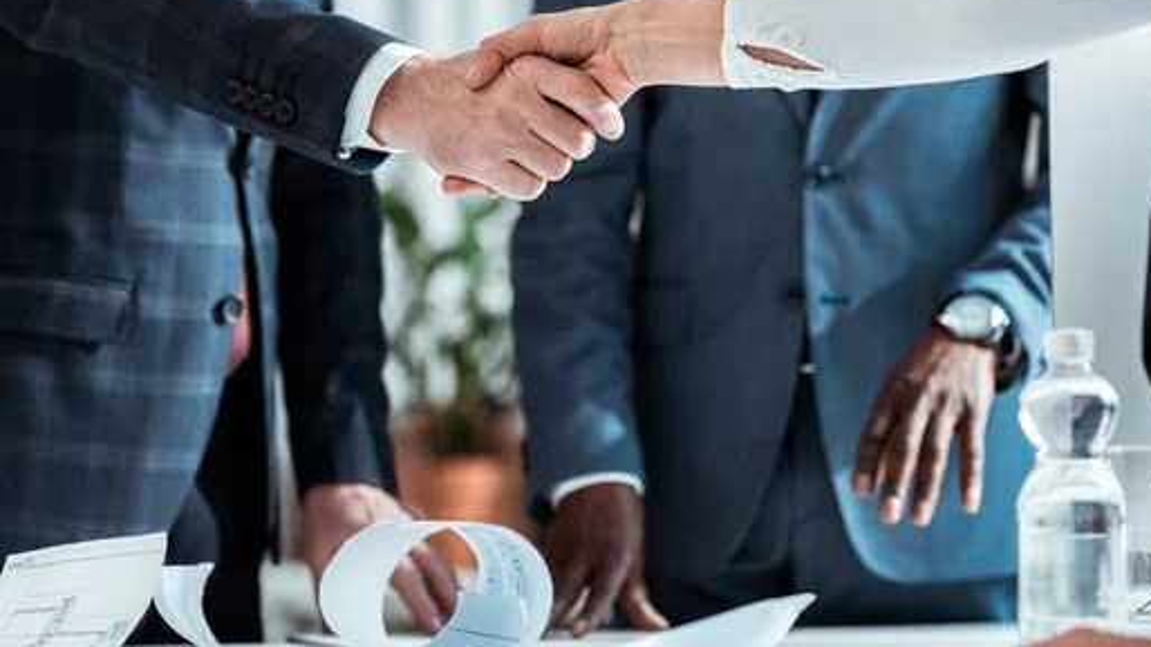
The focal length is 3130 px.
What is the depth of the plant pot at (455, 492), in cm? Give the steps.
Endpoints: (394, 420), (535, 538)
Actual size ≈ 30.6 cm
Size in pixels = √((535 − 394)² + (538 − 420)²) = 184 px
Distance = focal length × actual size ÷ size in pixels = 3130 × 30.6 ÷ 184 = 520.5 cm
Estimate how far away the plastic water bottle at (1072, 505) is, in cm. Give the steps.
Endpoints: (1068, 328), (1073, 628)
Actual size ≈ 20.7 cm
Size in pixels = √((1073 − 1068)² + (628 − 328)²) = 300 px
Distance = focal length × actual size ÷ size in pixels = 3130 × 20.7 ÷ 300 = 216.0 cm
